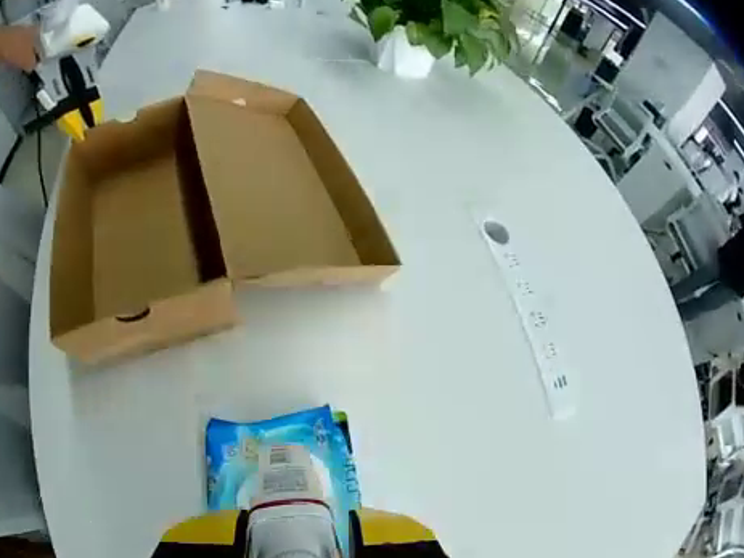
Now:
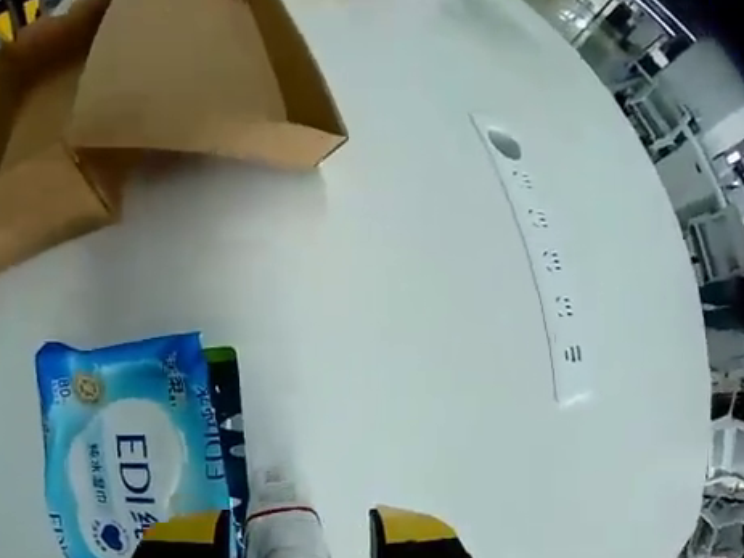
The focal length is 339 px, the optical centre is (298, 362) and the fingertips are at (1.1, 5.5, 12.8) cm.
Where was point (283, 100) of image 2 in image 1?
[347, 230]
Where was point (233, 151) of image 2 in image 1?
[333, 281]
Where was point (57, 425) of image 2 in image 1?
[226, 477]
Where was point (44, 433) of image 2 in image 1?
[207, 484]
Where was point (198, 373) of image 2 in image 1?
[337, 430]
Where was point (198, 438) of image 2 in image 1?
[340, 474]
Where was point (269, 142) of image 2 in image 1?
[359, 279]
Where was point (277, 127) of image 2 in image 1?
[363, 268]
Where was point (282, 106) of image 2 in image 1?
[347, 237]
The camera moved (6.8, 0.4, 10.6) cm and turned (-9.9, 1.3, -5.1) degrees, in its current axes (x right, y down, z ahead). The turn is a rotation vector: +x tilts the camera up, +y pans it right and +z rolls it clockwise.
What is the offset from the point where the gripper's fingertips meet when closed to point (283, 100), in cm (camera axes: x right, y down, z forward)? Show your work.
Match in image 1: (347, 230)
Lens distortion: too large to triangulate
Estimated depth ≈ 20.3 cm
Right of the camera ≈ -1.1 cm
Down from the camera ≈ -20.1 cm
From the fingertips = (right, down, depth) − fingertips = (-1.1, -20.1, 20.3) − (1.1, 5.5, 12.8) = (-2.2, -25.6, 7.5) cm
Between the fingers? no
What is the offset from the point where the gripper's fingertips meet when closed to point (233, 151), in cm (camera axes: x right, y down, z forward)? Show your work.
Match in image 1: (333, 281)
Lens distortion: too large to triangulate
Estimated depth ≈ 16.2 cm
Right of the camera ≈ -3.6 cm
Down from the camera ≈ -11.9 cm
From the fingertips = (right, down, depth) − fingertips = (-3.6, -11.9, 16.2) − (1.1, 5.5, 12.8) = (-4.7, -17.4, 3.4) cm
Between the fingers? no
